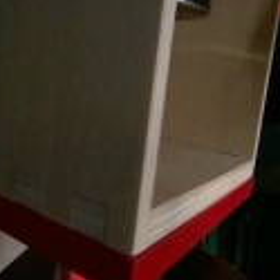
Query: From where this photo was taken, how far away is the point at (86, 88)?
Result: about 6.8 centimetres
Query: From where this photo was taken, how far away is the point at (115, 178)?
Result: about 6.5 centimetres
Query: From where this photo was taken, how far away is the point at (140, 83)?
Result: about 6.3 centimetres
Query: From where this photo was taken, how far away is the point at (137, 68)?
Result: about 6.3 centimetres
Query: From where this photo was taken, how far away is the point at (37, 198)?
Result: about 7.5 centimetres
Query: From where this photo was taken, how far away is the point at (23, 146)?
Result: about 7.6 centimetres
